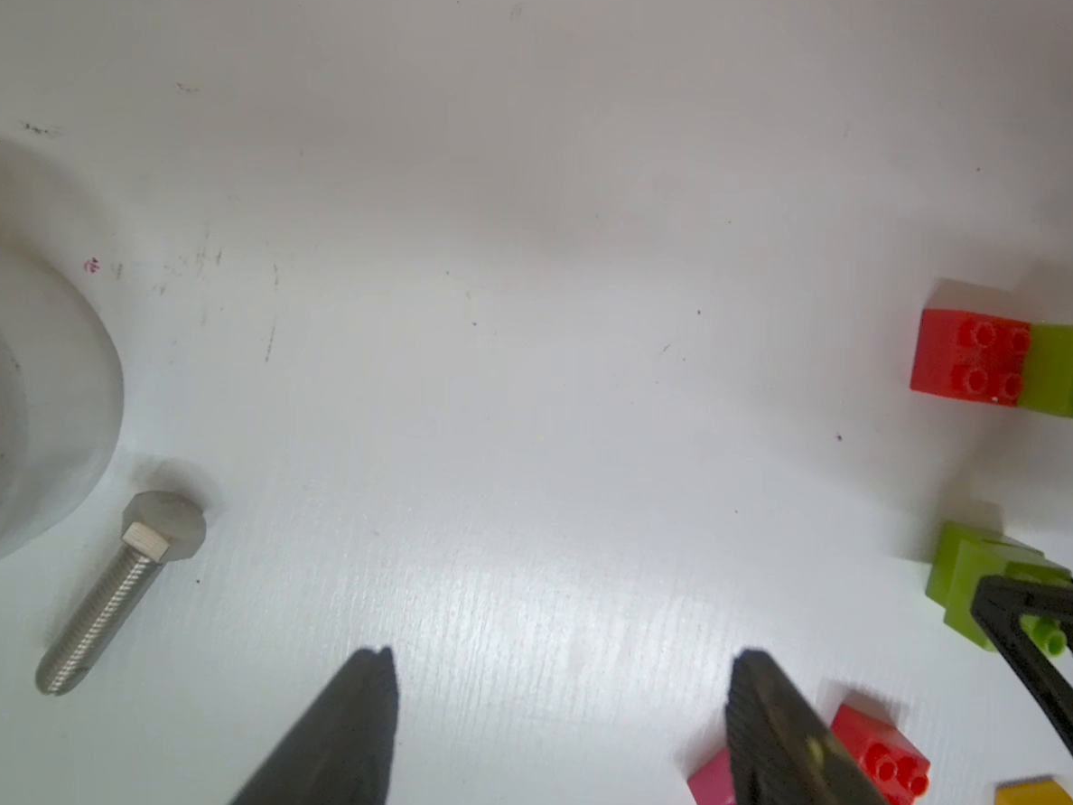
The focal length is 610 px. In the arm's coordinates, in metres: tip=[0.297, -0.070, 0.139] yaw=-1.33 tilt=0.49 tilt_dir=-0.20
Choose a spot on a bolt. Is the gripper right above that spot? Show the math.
Bolt: at (164, 523)
Where the gripper would land: (485, 475)
Gap right in the picture ≈ -0.101 m
Gap up in the picture ≈ -0.005 m
Picture right, in the arm's axes = (cos(yaw), sin(yaw)) = (cos(-1.33), sin(-1.33)) = (0.238, -0.971)
Picture up, in the arm's axes = (-sin(yaw), cos(yaw)) = (0.971, 0.238)
Move = gap right × picture right + gap up × picture up = -0.101 × (0.238, -0.971) + (-0.005) × (0.971, 0.238) = (-0.029, 0.097) m
Goal = tip + move = (0.297, -0.070) + (-0.029, 0.097) = (0.268, 0.027) m
Length of the move = √((-0.029)² + 0.097²) = 0.101 m
Lined up (within 0.02 m)? 0.101 ≥ 0.02, so no
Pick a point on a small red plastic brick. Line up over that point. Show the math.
Small red plastic brick: at (972, 350)
Where the gripper would land: (485, 475)
Gap right in the picture ≈ 0.186 m
Gap up in the picture ≈ 0.041 m
Picture right, in the arm's axes = (cos(yaw), sin(yaw)) = (cos(-1.33), sin(-1.33)) = (0.238, -0.971)
Picture up, in the arm's axes = (-sin(yaw), cos(yaw)) = (0.971, 0.238)
Move = gap right × picture right + gap up × picture up = 0.186 × (0.238, -0.971) + 0.041 × (0.971, 0.238) = (0.084, -0.171) m
Goal = tip + move = (0.297, -0.070) + (0.084, -0.171) = (0.381, -0.241) m
Length of the move = √(0.084² + (-0.171)²) = 0.191 m
Lined up to begin with (within 0.02 m)? 0.191 ≥ 0.02, so no
